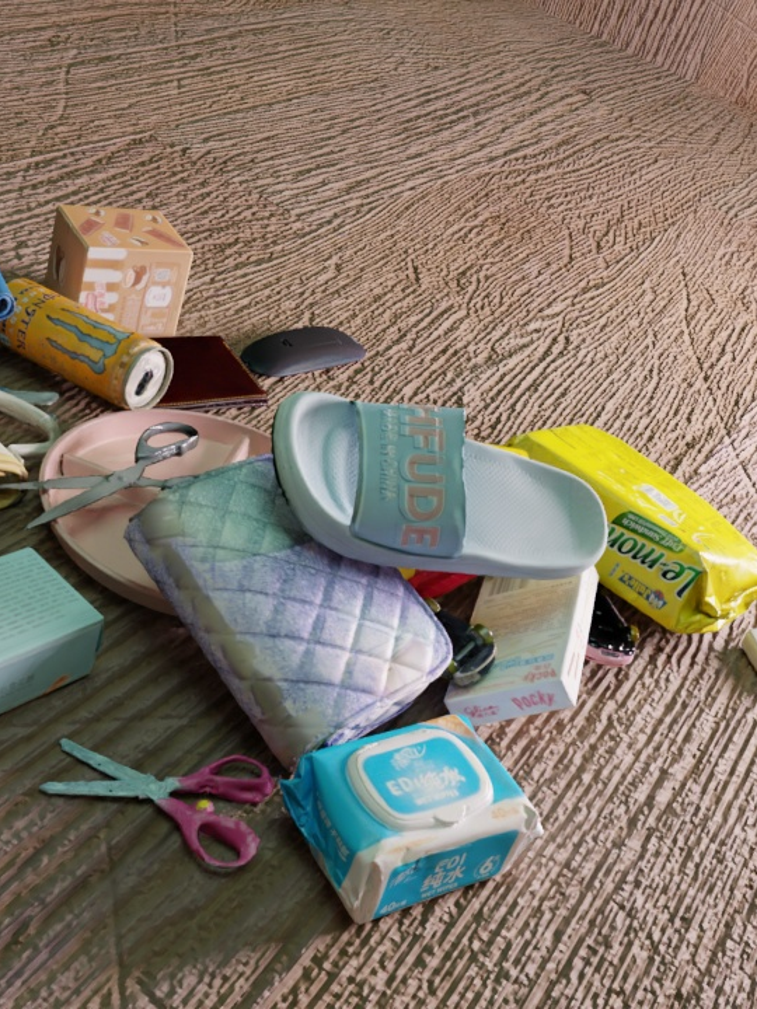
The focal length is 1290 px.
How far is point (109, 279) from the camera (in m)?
1.060
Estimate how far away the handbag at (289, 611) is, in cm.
81.4
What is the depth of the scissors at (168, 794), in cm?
73.3
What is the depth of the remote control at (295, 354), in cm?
118.0
